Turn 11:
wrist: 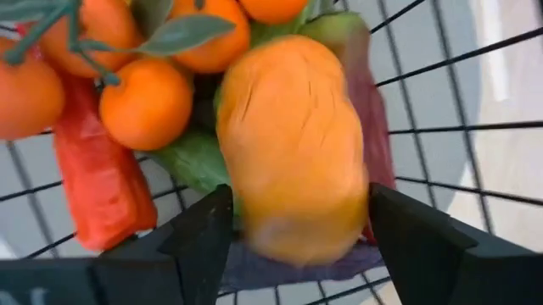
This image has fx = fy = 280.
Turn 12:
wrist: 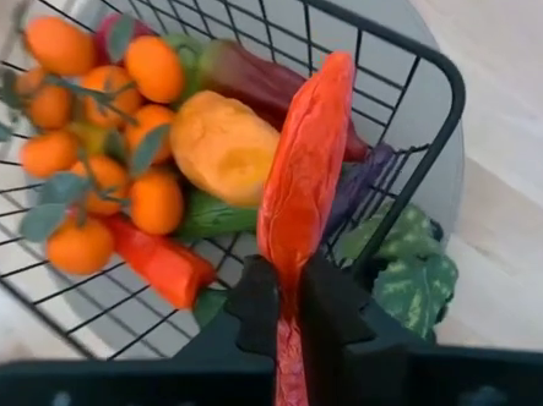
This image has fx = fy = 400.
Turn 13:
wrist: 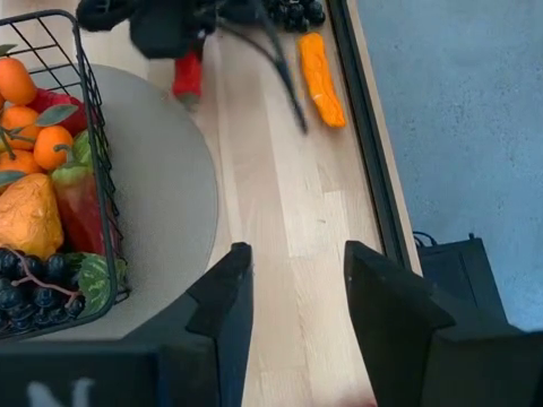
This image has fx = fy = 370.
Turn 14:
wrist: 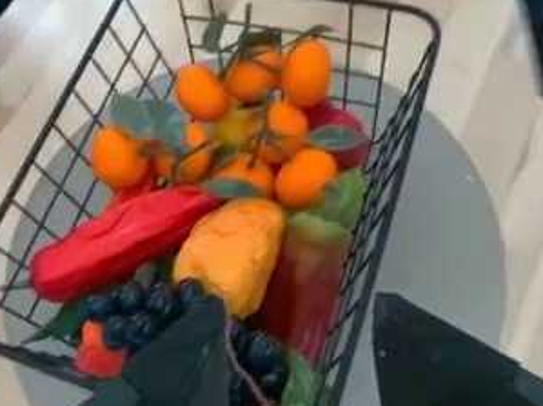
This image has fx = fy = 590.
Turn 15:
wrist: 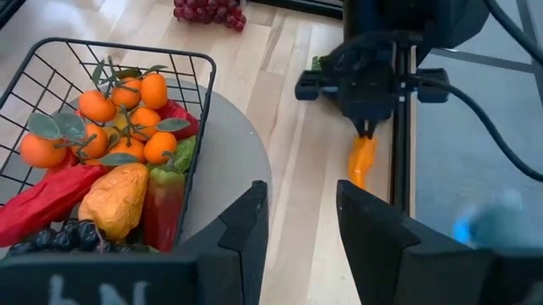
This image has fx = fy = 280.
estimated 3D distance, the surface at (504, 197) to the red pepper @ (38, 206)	65.5 in
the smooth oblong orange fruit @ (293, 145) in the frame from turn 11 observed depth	3.8 in
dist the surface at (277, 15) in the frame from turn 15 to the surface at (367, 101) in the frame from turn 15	13.3 in
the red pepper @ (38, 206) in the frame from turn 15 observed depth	11.3 in
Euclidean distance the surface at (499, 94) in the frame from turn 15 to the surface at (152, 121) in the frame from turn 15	74.2 in
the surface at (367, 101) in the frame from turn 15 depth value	11.8 in
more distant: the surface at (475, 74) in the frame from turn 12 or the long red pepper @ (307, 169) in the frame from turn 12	the surface at (475, 74) in the frame from turn 12
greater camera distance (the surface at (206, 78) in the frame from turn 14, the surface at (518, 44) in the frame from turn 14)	the surface at (518, 44) in the frame from turn 14
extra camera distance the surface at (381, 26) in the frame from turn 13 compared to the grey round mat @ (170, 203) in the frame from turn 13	40.6 in
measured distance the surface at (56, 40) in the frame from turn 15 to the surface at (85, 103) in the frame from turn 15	3.3 in
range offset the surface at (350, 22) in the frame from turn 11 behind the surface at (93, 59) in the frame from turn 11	0.8 in
